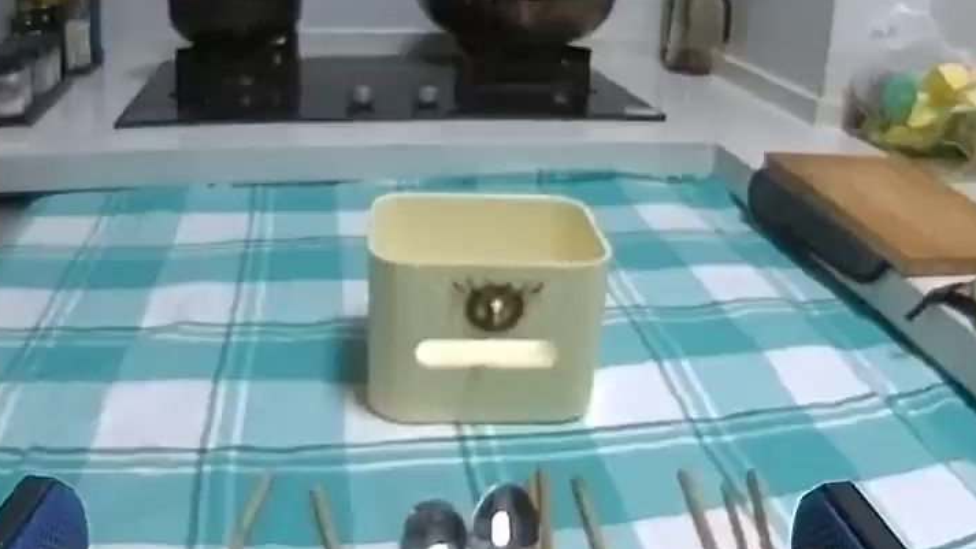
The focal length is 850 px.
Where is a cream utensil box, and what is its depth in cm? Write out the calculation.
Pixel: (490, 288)
Opposite edges: (369, 307), (601, 310)
Size in pixels = √((601 − 369)² + (310 − 307)²) = 232 px
Actual size ≈ 15.2 cm
Distance from the camera = focal length × actual size ÷ size in pixels = 850 × 15.2 ÷ 232 = 55.7 cm
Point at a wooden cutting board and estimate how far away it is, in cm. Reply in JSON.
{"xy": [923, 226], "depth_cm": 74.0}
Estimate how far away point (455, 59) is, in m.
1.433
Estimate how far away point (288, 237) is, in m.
0.859
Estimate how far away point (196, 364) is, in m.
0.632
